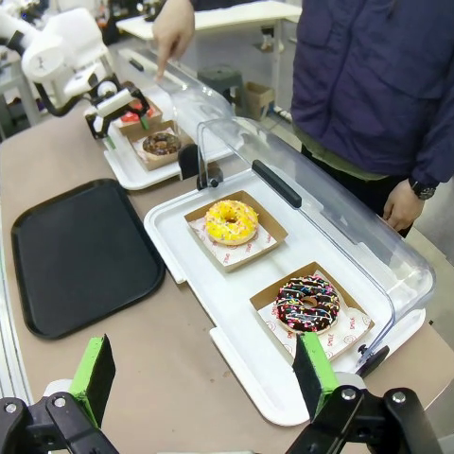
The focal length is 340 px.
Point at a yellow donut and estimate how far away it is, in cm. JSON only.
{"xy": [232, 222], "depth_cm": 60.2}
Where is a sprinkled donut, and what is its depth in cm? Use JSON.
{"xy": [314, 290], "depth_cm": 48.5}
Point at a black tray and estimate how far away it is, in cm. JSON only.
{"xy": [87, 259], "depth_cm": 59.7}
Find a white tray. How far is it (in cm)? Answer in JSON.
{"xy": [259, 364], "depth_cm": 45.2}
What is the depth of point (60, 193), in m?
0.733
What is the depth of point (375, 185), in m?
0.731
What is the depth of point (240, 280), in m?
0.548
